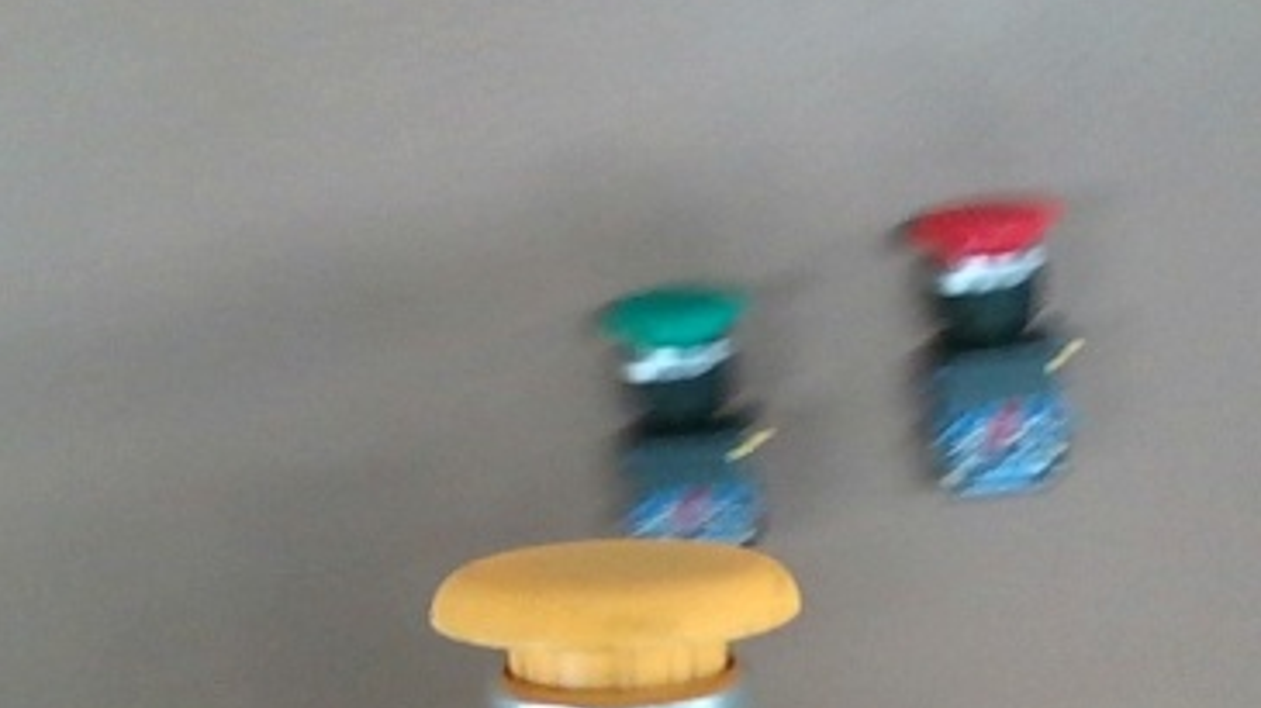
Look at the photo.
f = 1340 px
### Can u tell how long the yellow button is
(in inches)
1.5

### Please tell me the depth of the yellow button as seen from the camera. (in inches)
5.4

